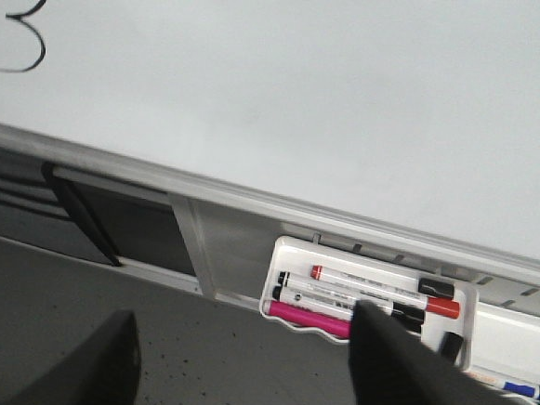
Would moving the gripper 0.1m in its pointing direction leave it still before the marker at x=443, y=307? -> Yes
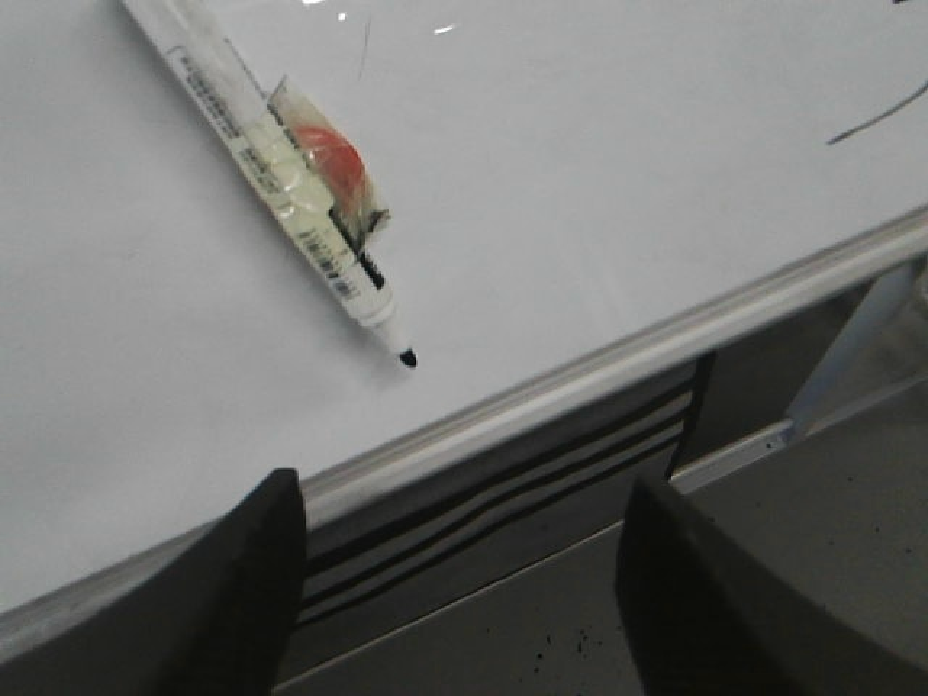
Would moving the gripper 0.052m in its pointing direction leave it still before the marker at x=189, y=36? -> Yes
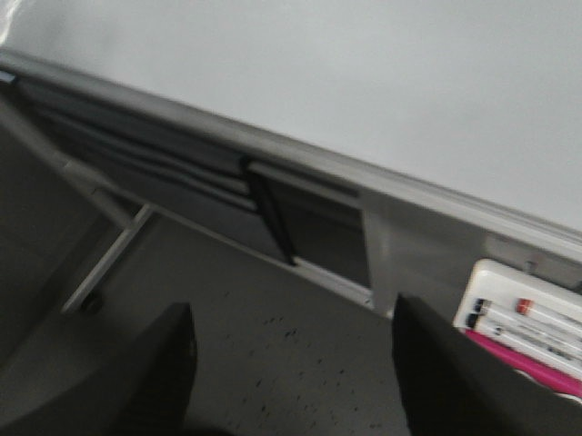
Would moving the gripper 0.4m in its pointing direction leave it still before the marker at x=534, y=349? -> No
